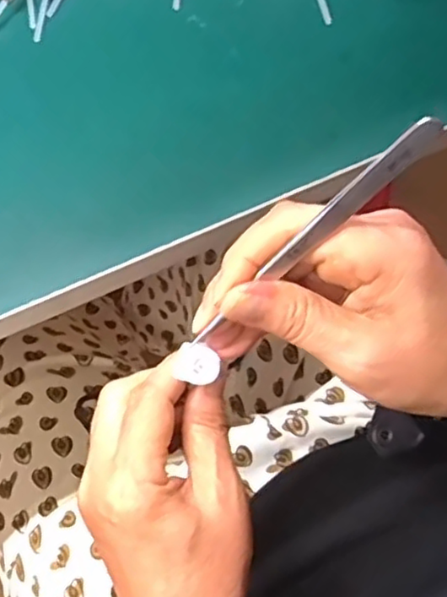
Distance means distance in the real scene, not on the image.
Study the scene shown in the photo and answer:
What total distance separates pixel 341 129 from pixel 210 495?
0.622 ft

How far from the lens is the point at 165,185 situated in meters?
0.328

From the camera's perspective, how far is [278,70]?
354 mm

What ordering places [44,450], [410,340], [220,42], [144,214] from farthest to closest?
[44,450]
[220,42]
[144,214]
[410,340]

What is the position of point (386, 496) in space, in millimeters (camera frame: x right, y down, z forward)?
(91, 113, 374)

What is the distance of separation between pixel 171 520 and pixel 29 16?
28.6cm

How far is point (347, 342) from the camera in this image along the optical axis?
0.821 ft

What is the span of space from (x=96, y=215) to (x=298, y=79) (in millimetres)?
128

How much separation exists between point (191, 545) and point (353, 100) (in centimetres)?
23.1

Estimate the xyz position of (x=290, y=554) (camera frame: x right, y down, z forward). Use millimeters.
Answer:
(37, 145, 364)

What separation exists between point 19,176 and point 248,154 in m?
0.118

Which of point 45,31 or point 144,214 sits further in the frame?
point 45,31

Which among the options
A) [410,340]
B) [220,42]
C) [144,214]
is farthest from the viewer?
[220,42]

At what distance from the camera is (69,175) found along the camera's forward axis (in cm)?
33.3

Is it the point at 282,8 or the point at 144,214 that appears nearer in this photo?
the point at 144,214

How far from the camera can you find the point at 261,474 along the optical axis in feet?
1.569

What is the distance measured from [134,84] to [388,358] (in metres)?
0.206

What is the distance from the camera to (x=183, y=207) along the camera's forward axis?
0.322 meters

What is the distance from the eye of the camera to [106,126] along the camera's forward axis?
34.6 cm

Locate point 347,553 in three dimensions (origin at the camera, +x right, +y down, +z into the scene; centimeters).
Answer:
(6.6, 13.8, 35.1)

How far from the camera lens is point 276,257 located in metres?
0.248

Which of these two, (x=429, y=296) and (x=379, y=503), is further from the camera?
(x=379, y=503)

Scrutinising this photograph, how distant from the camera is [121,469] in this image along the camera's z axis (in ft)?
0.828
